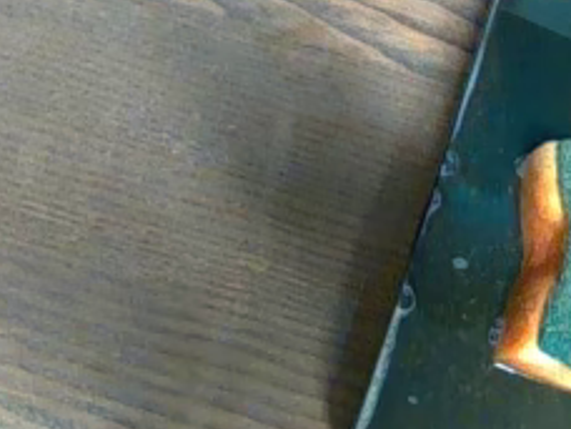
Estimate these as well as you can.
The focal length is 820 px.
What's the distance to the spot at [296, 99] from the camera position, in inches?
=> The camera is 13 inches from the spot at [296, 99].
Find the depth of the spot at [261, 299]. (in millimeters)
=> Somewhere near 297 millimeters.
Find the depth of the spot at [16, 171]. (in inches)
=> I'd say 12 inches.
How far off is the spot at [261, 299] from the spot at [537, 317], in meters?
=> I'd say 0.10 meters.
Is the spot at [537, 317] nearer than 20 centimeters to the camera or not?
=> No.
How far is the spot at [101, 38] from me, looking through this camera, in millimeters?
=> 328 millimeters or so.
